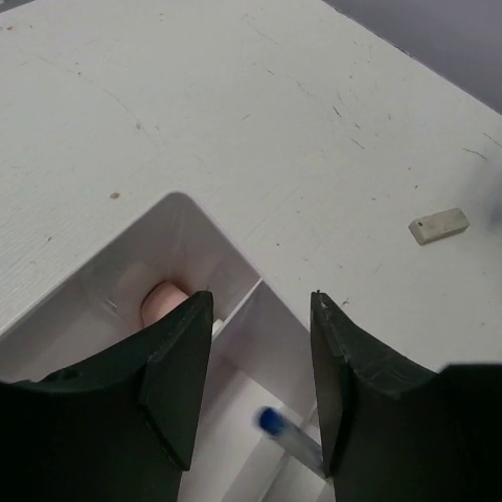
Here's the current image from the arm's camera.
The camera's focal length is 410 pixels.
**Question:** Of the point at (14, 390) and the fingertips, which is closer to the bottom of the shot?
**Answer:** the point at (14, 390)

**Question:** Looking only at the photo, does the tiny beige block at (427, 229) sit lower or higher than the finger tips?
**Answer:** higher

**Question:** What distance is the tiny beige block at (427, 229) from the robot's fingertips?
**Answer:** 0.245 meters

